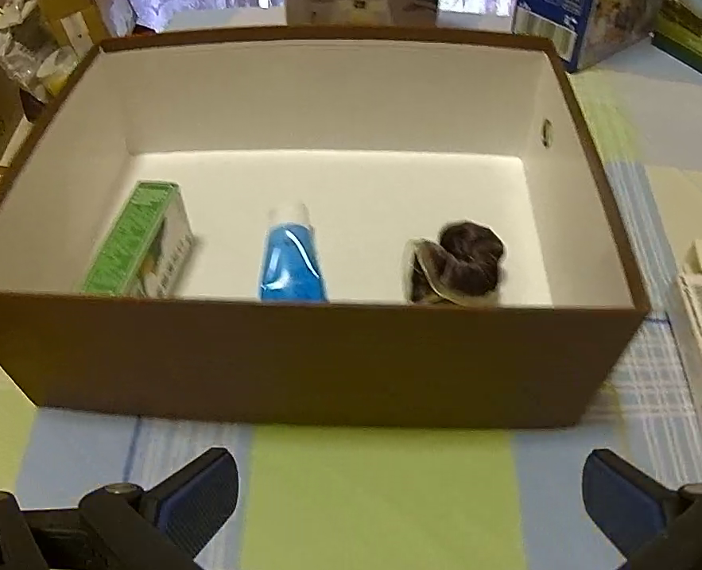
Of the surface at 638,80 and the surface at 413,37, the one nearer the lens is the surface at 413,37.
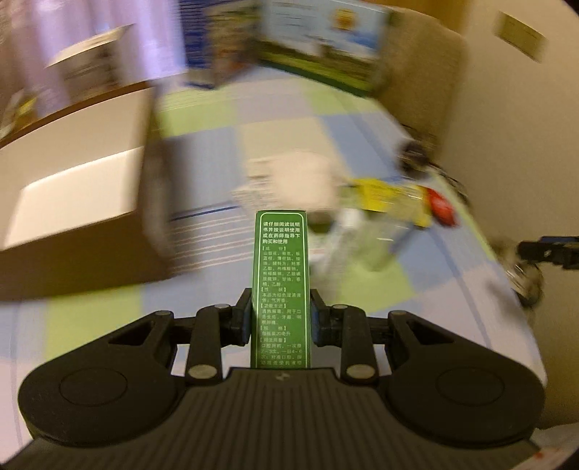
Of the surface at 445,214 and the surface at 56,266, the one nearer the lens is the surface at 56,266.
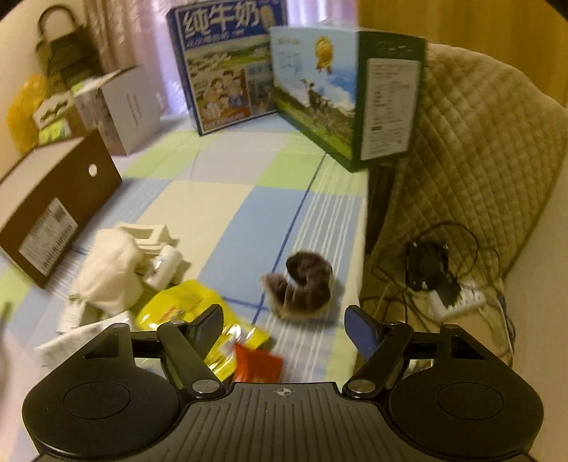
Of the surface at 320,62 and the surface at 481,352, the one nearer the lens is the surface at 481,352.
